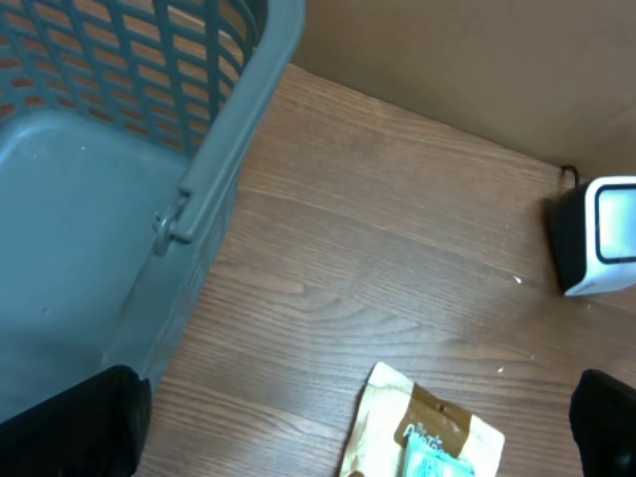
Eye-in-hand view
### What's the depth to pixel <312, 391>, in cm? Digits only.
42.2

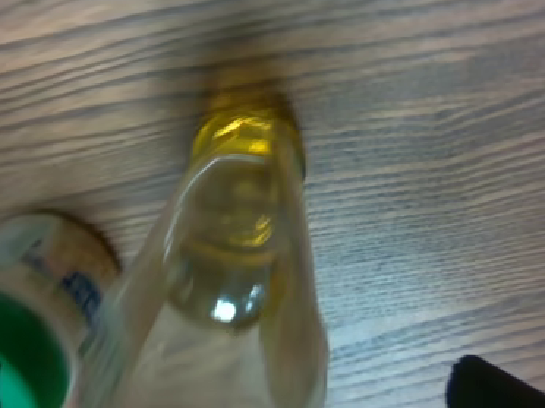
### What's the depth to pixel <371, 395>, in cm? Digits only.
24.1

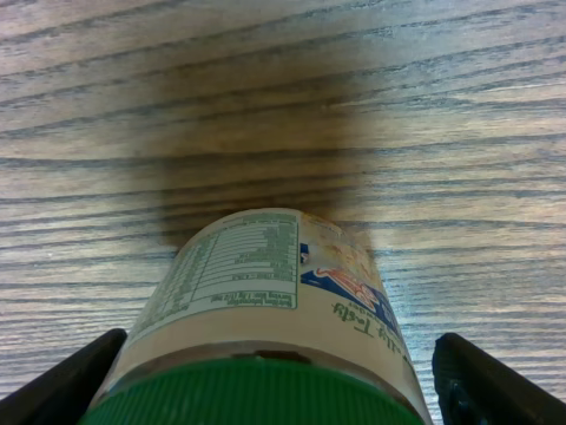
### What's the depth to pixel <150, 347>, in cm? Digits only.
6.7

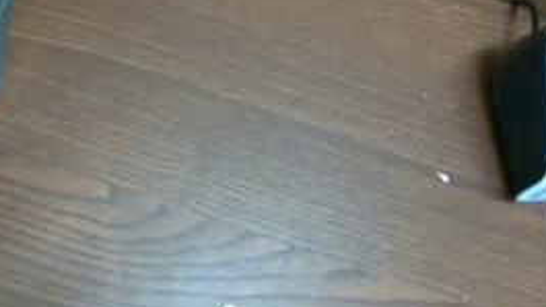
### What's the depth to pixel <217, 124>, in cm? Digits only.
47.8

